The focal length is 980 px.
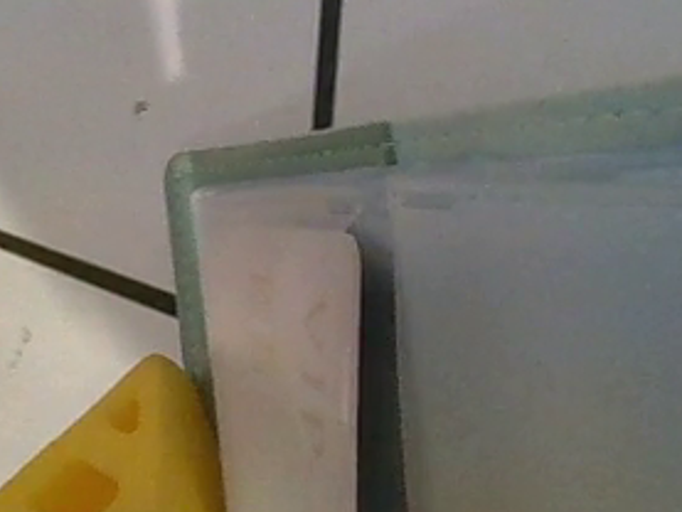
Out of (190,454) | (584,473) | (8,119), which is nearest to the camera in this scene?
(584,473)

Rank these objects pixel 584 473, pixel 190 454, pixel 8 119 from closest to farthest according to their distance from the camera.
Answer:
pixel 584 473
pixel 190 454
pixel 8 119

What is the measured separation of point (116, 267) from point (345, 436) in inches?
2.71

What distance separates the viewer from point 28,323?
7.65 inches

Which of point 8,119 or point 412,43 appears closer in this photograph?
point 412,43

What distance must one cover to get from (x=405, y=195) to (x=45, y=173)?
0.09m

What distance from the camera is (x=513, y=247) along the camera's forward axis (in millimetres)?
114

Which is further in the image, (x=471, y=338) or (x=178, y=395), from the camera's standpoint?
(x=178, y=395)

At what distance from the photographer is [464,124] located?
11.7 centimetres

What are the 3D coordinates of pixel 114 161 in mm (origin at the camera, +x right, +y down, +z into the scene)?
(-39, -16, 167)

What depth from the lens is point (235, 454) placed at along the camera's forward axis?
131 millimetres

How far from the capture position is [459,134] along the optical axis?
0.12m

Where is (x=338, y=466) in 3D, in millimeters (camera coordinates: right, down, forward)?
(0, 26, 119)

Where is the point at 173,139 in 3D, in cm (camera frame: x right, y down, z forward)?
(-2.7, -1.9, 15.5)

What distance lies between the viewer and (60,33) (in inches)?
6.86

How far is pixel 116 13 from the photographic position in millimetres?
162

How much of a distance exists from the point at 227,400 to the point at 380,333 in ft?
0.08

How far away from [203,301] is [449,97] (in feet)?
0.17

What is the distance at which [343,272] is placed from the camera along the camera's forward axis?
0.12 m

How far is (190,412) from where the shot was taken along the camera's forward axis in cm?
14.0

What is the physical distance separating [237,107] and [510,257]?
0.05 m

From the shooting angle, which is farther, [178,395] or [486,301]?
[178,395]

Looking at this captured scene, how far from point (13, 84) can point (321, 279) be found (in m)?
0.10
